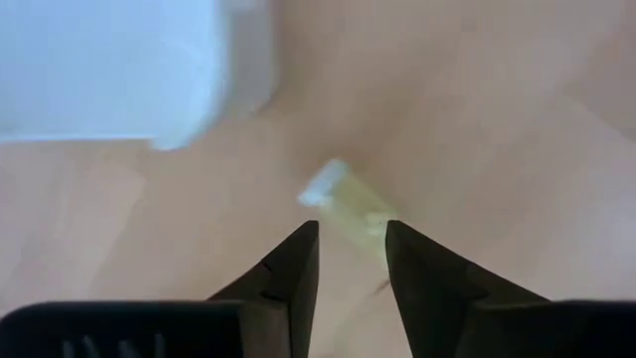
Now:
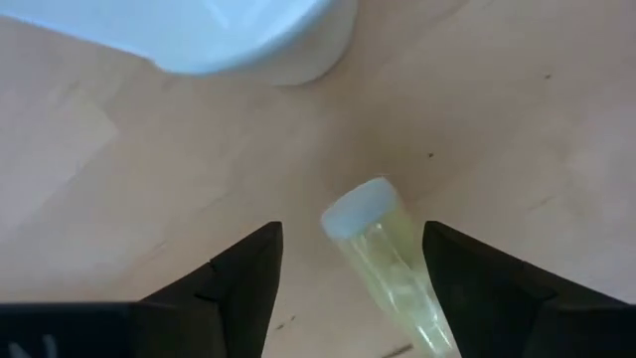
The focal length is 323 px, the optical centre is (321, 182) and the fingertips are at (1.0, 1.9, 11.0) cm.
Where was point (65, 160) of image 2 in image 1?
[116, 210]
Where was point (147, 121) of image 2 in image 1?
[163, 168]
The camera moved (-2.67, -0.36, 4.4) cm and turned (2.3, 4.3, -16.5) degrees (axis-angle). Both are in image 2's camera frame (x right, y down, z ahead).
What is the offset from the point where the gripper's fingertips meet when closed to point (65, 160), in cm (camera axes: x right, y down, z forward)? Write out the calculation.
Match in image 1: (116, 210)
Lens distortion: small
Corrected for the turn = (116, 210) rotated by (-2.3, -4.3, 16.5) degrees = (79, 158)
Parallax in x = 79 - 65 = 14 px
Pixels from centre = 79 - 321 = -242 px
Depth = (focal length × move right - pixels from centre × move ahead) / parallax = (323 × (-2.67) - (-242) × 4.4) / 14 = (-862.41 - (-1064.8)) / 14 = 202.39 / 14 = 14.5 cm
Right of the camera = (x - centre x) × depth / focal length = (65 - 321) × 14.5 / 323 = -11.5 cm
Down from the camera = (y - centre y) × depth / focal length = (160 - 182) × 14.5 / 323 = -1.0 cm
From the fingertips = (right, down, depth) - fingertips = (-11.5, -1.0, 14.5) - (1.0, 1.9, 11.0) = (-12.5, -2.9, 3.5) cm
Between the fingers? no
